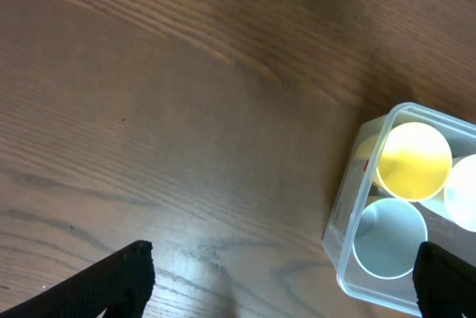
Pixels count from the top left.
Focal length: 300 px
How far to the left or right of where the gripper is pointing is the white cup near (475, 201), in centimeters?
right: 19.0 cm
How far forward until the jaws are level with the white cup near (475, 201), in centimeters?
16.9 cm
